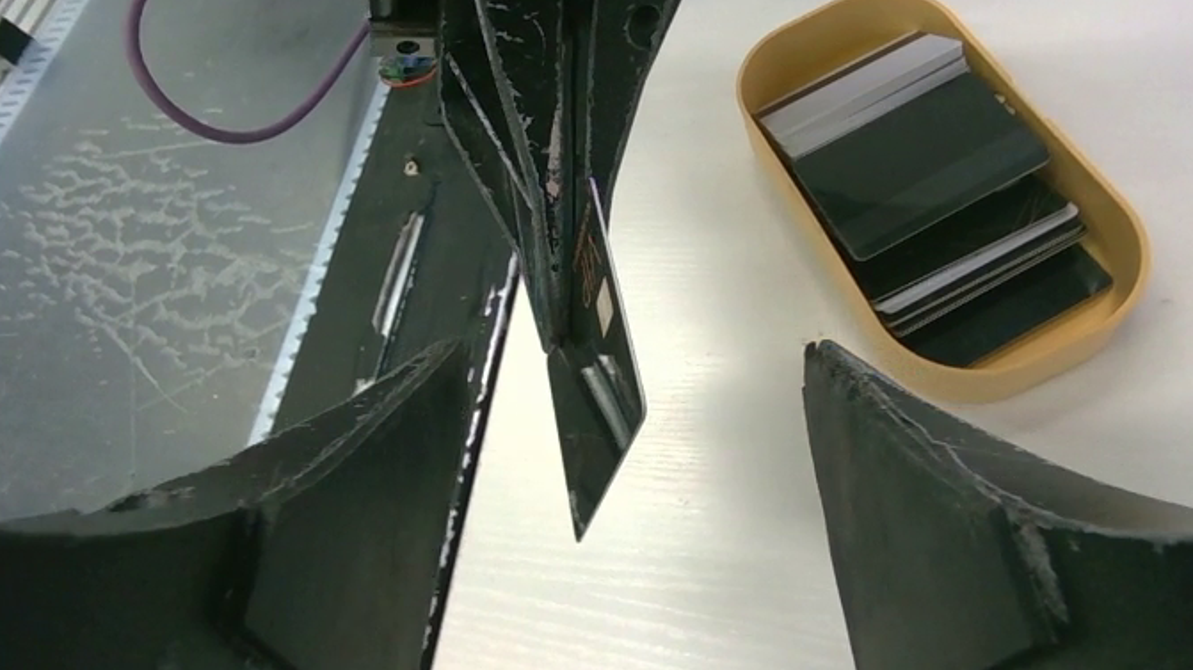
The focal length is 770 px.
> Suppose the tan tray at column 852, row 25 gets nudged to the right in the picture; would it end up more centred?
No
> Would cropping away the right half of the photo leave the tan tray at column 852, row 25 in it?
No
